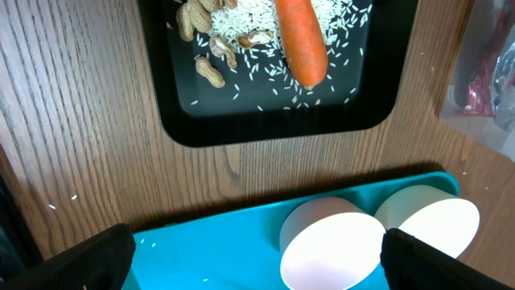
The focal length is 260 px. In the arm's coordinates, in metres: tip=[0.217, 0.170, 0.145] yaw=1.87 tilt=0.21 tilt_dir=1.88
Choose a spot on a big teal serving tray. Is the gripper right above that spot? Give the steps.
Big teal serving tray: pixel (213, 252)
Where the gripper would land: (221, 110)
Error right in the image ≈ -0.017 m
Error up in the image ≈ -0.172 m
Image right, in the arm's axes = (cos(yaw), sin(yaw)) = (cos(1.87), sin(1.87)) = (-0.295, 0.956)
Image up, in the arm's axes = (-sin(yaw), cos(yaw)) = (-0.956, -0.295)
Move = error right * image right + error up * image up = -0.017 * (-0.295, 0.956) + (-0.172) * (-0.956, -0.295) = (0.169, 0.034) m
New position = tip + move = (0.217, 0.170) + (0.169, 0.034) = (0.386, 0.204) m
Distance to move = sqrt(0.169^2 + 0.034^2) = 0.172 m
Lined up (within 0.02 m)? 0.172 >= 0.02, so no
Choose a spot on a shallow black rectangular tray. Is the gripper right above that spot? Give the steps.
Shallow black rectangular tray: pixel (224, 122)
Where the gripper would land: (221, 110)
Error right in the image ≈ 0.002 m
Error up in the image ≈ -0.010 m
Image right, in the arm's axes = (cos(yaw), sin(yaw)) = (cos(1.87), sin(1.87)) = (-0.295, 0.956)
Image up, in the arm's axes = (-sin(yaw), cos(yaw)) = (-0.956, -0.295)
Move = error right * image right + error up * image up = 0.002 * (-0.295, 0.956) + (-0.010) * (-0.956, -0.295) = (0.009, 0.005) m
New position = tip + move = (0.217, 0.170) + (0.009, 0.005) = (0.226, 0.175) m
Distance to move = sqrt(0.009^2 + 0.005^2) = 0.010 m
Lined up (within 0.02 m)? 0.010 < 0.02, so yes
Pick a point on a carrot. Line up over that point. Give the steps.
Carrot: pixel (302, 37)
Where the gripper would land: (221, 110)
Error right in the image ≈ 0.059 m
Error up in the image ≈ 0.060 m
Image right, in the arm's axes = (cos(yaw), sin(yaw)) = (cos(1.87), sin(1.87)) = (-0.295, 0.956)
Image up, in the arm's axes = (-sin(yaw), cos(yaw)) = (-0.956, -0.295)
Move = error right * image right + error up * image up = 0.059 * (-0.295, 0.956) + 0.060 * (-0.956, -0.295) = (-0.075, 0.039) m
New position = tip + move = (0.217, 0.170) + (-0.075, 0.039) = (0.142, 0.209) m
Distance to move = sqrt((-0.075)^2 + 0.039^2) = 0.085 m
Lined up before the move (within 0.02 m)? 0.085 >= 0.02, so no
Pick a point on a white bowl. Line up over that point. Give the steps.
White bowl: pixel (437, 217)
Where the gripper would land: (221, 110)
Error right in the image ≈ 0.224 m
Error up in the image ≈ -0.119 m
Image right, in the arm's axes = (cos(yaw), sin(yaw)) = (cos(1.87), sin(1.87)) = (-0.295, 0.956)
Image up, in the arm's axes = (-sin(yaw), cos(yaw)) = (-0.956, -0.295)
Move = error right * image right + error up * image up = 0.224 * (-0.295, 0.956) + (-0.119) * (-0.956, -0.295) = (0.048, 0.249) m
New position = tip + move = (0.217, 0.170) + (0.048, 0.249) = (0.265, 0.419) m
Distance to move = sqrt(0.048^2 + 0.249^2) = 0.254 m
Lined up before the move (within 0.02 m)? 0.254 >= 0.02, so no
